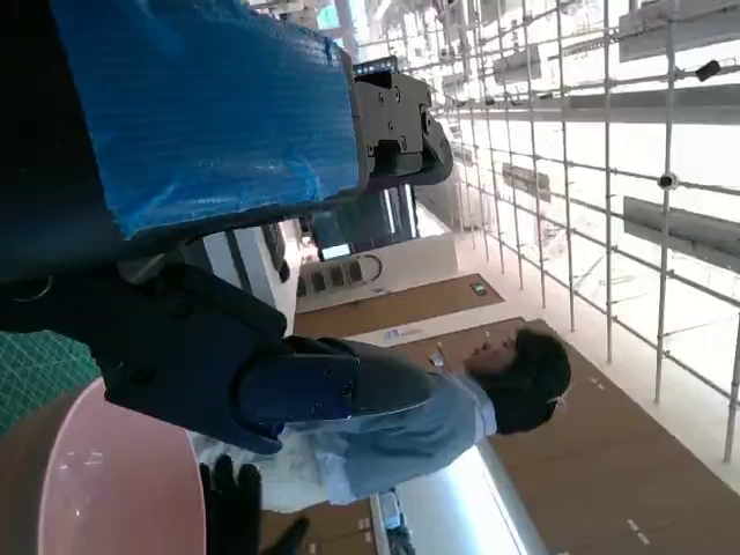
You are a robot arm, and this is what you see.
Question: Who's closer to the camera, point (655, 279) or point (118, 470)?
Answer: point (118, 470)

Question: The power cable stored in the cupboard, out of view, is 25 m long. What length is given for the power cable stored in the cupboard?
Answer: 25 m

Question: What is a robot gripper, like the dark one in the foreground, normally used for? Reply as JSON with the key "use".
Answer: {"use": "grasping and holding objects"}

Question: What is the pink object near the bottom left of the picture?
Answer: It is a smooth, rounded pink object that looks like a bowl.

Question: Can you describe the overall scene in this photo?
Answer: The view is sideways, looking past dark gripper parts into an indoor room with a bright metal grid along one side. A person with dark hair and a light blue top is in the room, in front of brown panels. A pink rounded object and a green gridded surface are visible near the gripper.

